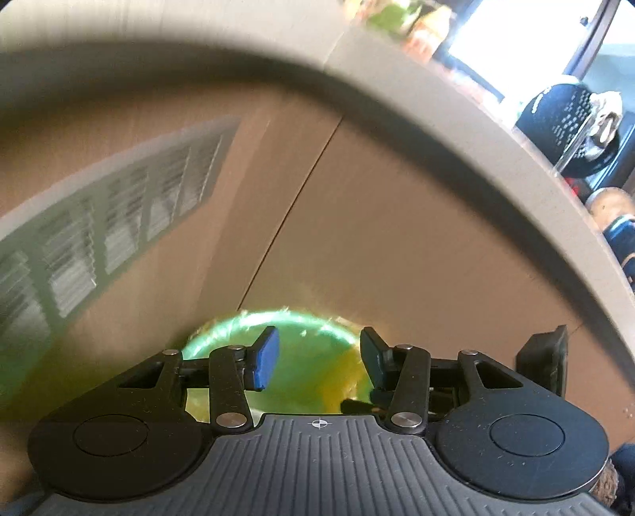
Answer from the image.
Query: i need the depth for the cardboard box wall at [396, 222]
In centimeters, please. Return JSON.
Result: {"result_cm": 26.9}
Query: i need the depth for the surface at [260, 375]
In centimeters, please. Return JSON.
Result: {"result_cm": 9.8}
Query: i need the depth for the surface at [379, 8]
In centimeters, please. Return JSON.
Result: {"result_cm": 42.0}
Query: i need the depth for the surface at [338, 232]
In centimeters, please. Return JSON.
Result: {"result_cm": 28.7}
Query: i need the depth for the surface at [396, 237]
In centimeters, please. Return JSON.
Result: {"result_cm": 27.8}
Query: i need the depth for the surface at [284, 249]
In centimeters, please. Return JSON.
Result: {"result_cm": 31.1}
